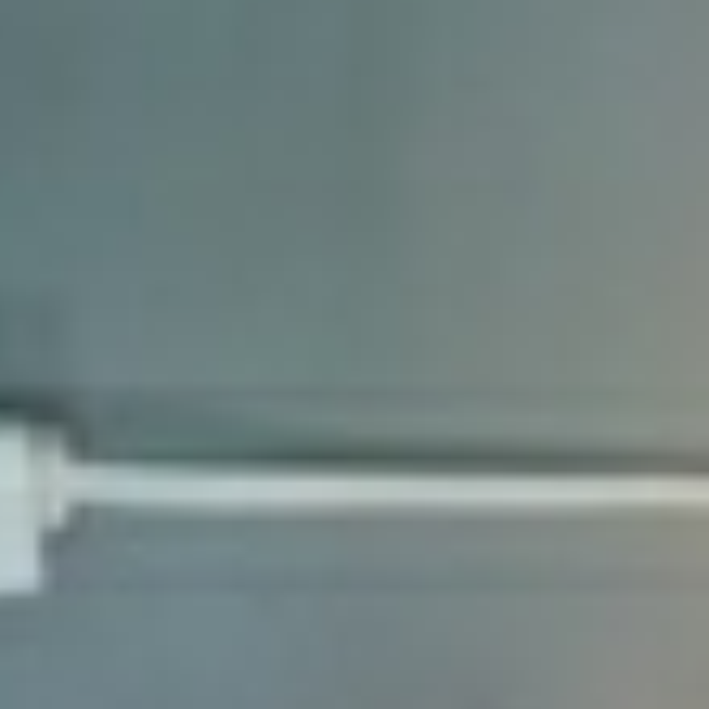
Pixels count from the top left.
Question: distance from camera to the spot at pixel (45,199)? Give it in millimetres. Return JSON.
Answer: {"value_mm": 330}

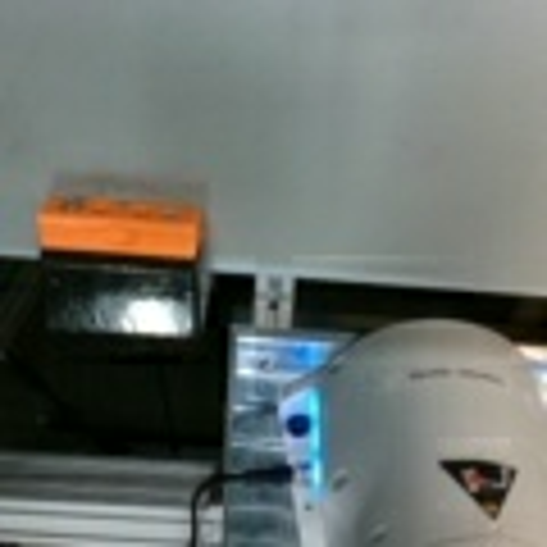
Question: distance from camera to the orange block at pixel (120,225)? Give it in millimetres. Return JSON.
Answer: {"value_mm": 250}

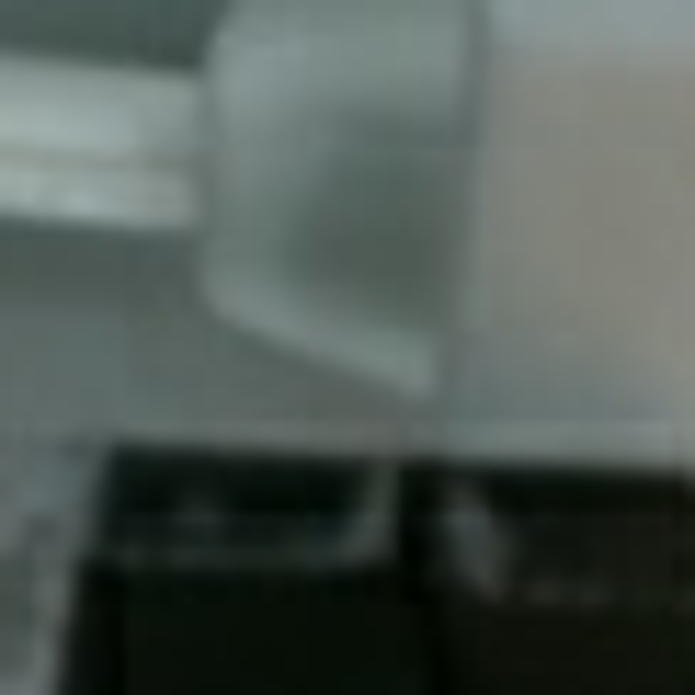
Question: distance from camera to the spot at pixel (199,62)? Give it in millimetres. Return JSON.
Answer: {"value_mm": 79}

